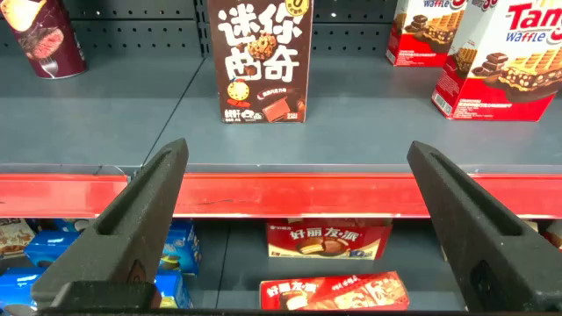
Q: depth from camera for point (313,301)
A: 0.410 m
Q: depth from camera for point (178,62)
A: 0.413 m
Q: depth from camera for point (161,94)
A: 0.340 m
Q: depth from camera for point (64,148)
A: 0.261 m
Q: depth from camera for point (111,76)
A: 0.387 m
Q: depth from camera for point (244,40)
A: 0.234 m
